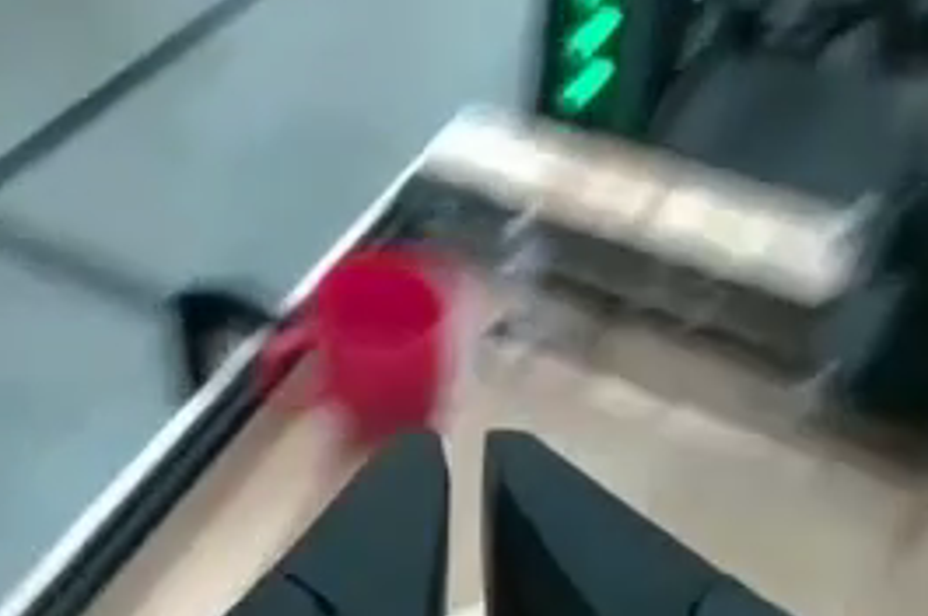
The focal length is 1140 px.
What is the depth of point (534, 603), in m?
0.080
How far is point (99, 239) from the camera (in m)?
2.267
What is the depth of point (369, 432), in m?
0.710
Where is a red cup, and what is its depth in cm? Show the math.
Location: (372, 316)
Edges: (334, 404), (432, 272)
Apparent span = √((432 - 334)² + (404 - 272)²) = 164 px
Real span ≈ 10.1 cm
Distance = focal length · real span / apparent span = 1140 · 10.1 / 164 = 70.2 cm
